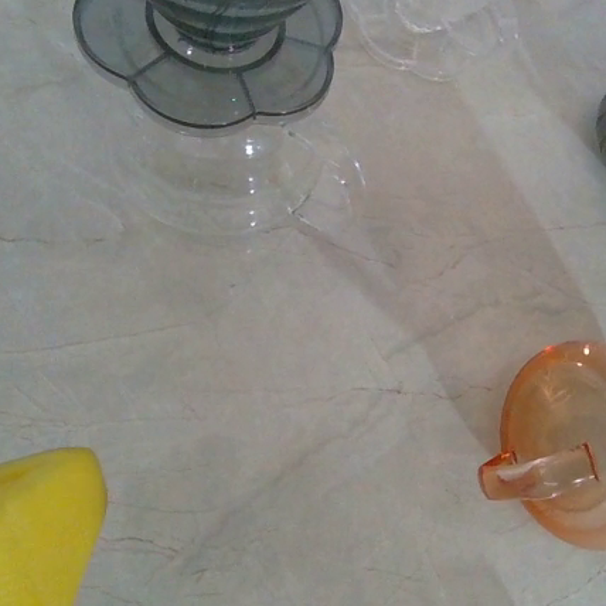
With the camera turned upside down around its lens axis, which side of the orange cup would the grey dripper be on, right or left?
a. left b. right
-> b
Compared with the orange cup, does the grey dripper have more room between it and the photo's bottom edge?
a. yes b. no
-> a
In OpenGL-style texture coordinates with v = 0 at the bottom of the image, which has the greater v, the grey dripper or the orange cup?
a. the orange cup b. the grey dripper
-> b
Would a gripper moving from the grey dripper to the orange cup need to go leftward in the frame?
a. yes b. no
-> b
